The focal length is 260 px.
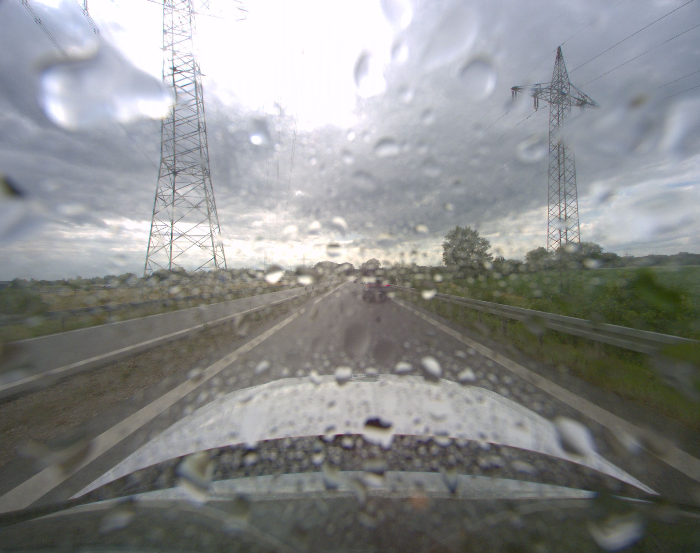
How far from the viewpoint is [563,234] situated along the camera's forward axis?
3247 centimetres

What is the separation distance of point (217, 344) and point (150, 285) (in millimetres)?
41384

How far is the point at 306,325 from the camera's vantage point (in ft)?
27.5

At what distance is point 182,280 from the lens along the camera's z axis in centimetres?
3715

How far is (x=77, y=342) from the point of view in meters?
7.37

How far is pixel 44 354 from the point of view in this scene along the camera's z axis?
626cm

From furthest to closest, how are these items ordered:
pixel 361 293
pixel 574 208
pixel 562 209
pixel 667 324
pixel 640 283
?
pixel 562 209 → pixel 574 208 → pixel 361 293 → pixel 640 283 → pixel 667 324

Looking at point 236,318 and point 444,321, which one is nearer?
point 444,321

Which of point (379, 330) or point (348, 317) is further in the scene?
point (348, 317)

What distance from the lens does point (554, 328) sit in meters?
4.96

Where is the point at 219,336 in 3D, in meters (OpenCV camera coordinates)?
(-3.91, 1.74, 7.57)

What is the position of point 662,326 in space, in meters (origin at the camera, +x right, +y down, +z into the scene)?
(7.32, 1.22, 6.23)

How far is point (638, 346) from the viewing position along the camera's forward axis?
3.49 meters

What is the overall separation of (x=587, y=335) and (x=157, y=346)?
872cm

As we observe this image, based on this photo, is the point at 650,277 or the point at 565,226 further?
the point at 565,226

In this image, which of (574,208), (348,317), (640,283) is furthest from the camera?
(574,208)

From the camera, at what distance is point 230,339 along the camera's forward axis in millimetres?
6991

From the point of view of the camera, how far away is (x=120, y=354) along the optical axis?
569cm

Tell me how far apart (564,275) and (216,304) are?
38.8 metres

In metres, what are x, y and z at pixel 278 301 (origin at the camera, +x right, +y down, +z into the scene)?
(-5.37, 1.85, 18.53)

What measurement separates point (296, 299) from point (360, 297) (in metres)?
6.82

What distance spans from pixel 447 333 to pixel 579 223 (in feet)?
112

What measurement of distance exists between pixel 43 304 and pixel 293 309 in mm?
48487
